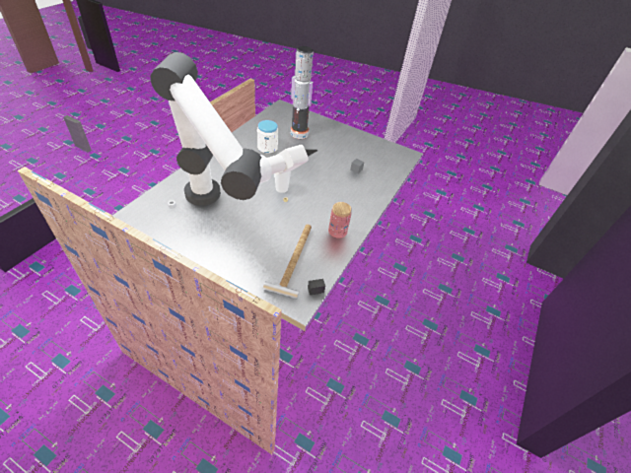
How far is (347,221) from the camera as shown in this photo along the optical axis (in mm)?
1339

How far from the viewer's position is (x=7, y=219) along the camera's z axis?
1906 mm

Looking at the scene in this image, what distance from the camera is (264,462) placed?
153.3 centimetres

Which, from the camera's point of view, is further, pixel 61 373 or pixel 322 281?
pixel 61 373

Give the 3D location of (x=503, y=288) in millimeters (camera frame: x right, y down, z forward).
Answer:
(1081, 298, 2247)

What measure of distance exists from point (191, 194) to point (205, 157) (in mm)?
184

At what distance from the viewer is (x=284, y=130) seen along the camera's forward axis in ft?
6.05

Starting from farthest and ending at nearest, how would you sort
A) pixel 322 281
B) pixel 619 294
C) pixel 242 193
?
pixel 619 294, pixel 322 281, pixel 242 193

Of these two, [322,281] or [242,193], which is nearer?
[242,193]

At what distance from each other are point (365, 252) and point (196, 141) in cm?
132.5

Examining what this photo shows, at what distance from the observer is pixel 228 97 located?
2.71 meters

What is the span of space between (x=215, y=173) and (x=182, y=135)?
328 millimetres

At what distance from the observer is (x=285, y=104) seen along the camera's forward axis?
6.594ft

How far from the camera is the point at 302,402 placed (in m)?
1.70

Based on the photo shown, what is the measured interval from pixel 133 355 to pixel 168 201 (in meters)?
0.74

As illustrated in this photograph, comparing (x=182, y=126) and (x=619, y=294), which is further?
(x=619, y=294)

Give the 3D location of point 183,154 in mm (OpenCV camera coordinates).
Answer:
(-436, -273, 1294)

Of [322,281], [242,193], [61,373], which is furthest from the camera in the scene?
[61,373]

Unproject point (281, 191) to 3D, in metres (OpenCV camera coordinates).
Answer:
(-0.134, -0.176, 1.533)

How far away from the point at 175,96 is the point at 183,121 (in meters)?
0.11

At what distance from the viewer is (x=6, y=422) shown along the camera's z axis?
154.8cm

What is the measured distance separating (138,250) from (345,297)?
4.353ft

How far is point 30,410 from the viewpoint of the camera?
5.200 feet
